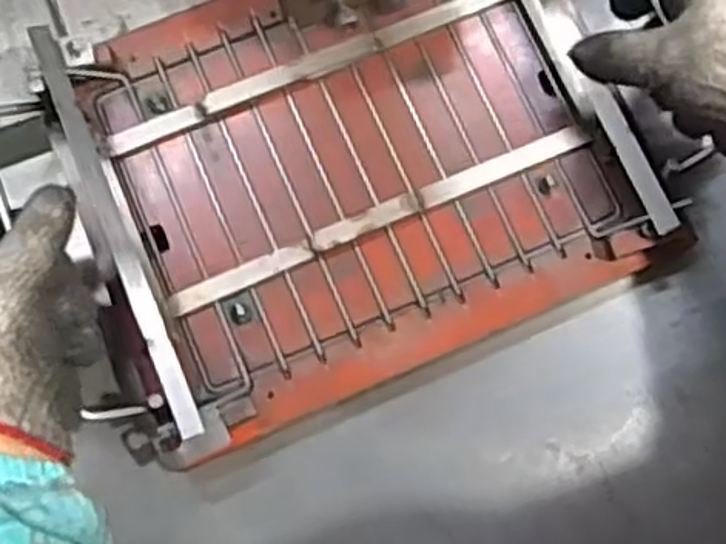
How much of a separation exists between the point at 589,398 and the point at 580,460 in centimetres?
3.3

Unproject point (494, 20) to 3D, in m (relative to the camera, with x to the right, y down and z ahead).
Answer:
(0.077, -0.145, 0.540)

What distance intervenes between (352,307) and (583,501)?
0.160 metres

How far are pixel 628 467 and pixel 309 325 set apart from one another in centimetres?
18.6

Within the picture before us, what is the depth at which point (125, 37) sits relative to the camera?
1.813 ft

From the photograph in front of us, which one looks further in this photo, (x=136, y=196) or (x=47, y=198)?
(x=136, y=196)

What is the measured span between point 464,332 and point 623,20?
0.648 ft

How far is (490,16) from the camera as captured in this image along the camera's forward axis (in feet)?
1.772

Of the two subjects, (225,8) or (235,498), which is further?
(225,8)

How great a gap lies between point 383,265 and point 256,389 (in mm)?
94

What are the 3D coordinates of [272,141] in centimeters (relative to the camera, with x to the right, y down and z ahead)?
(-5.0, -7.3, 53.2)

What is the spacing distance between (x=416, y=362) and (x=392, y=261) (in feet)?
0.186

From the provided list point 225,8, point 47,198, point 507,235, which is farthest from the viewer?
point 225,8

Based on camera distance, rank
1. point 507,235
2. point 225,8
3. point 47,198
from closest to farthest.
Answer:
point 47,198
point 507,235
point 225,8

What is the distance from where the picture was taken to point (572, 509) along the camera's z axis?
48.2 cm

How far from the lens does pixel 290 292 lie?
1.666 ft

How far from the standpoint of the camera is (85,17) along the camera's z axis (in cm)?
58.2

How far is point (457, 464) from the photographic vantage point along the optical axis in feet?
1.614

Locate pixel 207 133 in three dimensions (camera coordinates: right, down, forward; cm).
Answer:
(-8.6, -7.8, 53.4)

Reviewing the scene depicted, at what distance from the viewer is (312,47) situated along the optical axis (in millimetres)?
542

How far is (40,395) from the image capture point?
0.426 metres

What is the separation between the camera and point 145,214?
52.4 centimetres

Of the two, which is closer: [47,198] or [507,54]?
[47,198]
